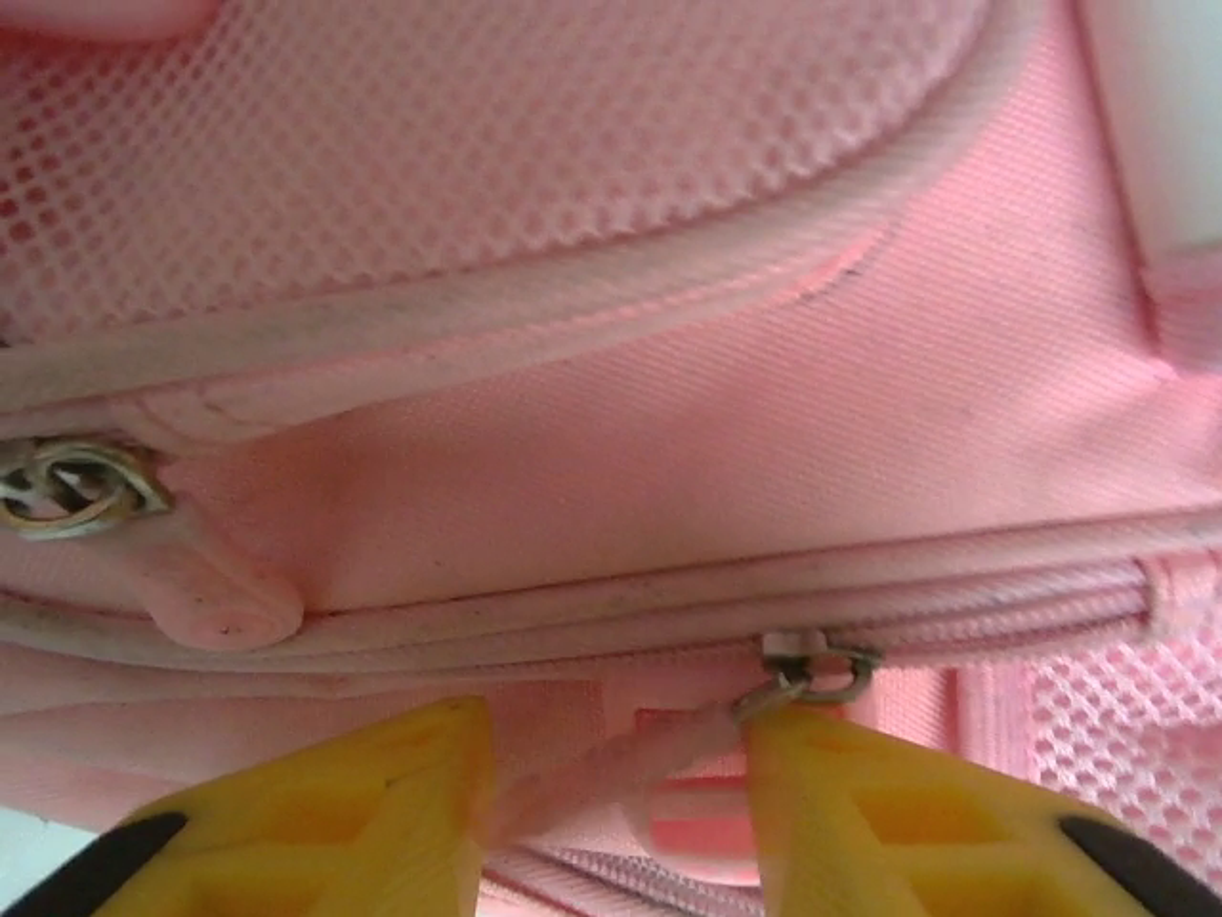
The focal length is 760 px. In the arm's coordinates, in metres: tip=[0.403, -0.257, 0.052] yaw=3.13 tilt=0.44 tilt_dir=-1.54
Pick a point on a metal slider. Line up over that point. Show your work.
Metal slider: pixel (816, 667)
Going straight down, the gripper lands at: (618, 738)
Offset right in the picture ≈ 0.023 m
Offset up in the picture ≈ 0.011 m
Picture right, in the arm's axes = (cos(yaw), sin(yaw)) = (cos(3.13), sin(3.13)) = (-1.000, 0.012)
Picture up, in the arm's axes = (-sin(yaw), cos(yaw)) = (-0.012, -1.000)
Move = offset right × picture right + offset up × picture up = 0.023 × (-1.000, 0.012) + 0.011 × (-0.012, -1.000) = (-0.023, -0.011) m
Target = tip + move = (0.403, -0.257) + (-0.023, -0.011) = (0.380, -0.268) m
Length of the move = √((-0.023)² + (-0.011)²) = 0.025 m
Lined up already (within 0.02 m)? 0.025 ≥ 0.02, so no
